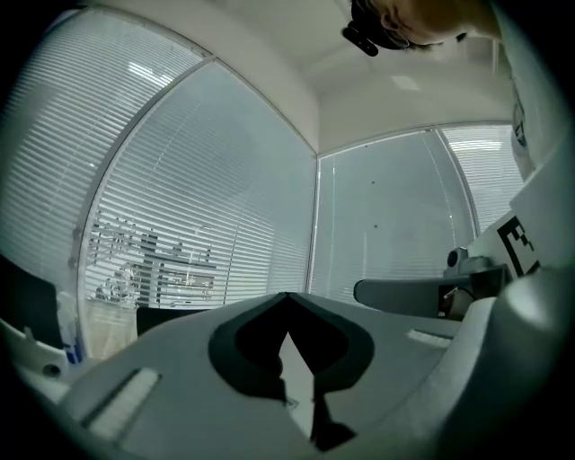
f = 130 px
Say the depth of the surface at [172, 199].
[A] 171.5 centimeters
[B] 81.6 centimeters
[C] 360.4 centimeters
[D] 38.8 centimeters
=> [D]
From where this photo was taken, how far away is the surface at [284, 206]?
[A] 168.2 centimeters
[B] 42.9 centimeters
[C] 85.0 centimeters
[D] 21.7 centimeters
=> [C]
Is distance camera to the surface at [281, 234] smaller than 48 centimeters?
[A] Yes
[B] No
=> [B]
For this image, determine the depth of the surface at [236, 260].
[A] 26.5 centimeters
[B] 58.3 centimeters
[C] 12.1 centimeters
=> [B]
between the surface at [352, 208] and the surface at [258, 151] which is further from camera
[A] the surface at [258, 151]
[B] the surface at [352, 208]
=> [B]
